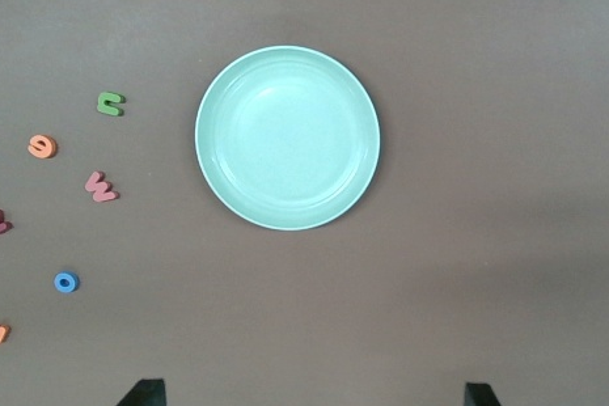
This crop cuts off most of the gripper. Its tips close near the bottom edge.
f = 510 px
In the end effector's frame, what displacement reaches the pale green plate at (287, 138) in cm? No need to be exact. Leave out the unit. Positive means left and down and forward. [6, -9, 42]
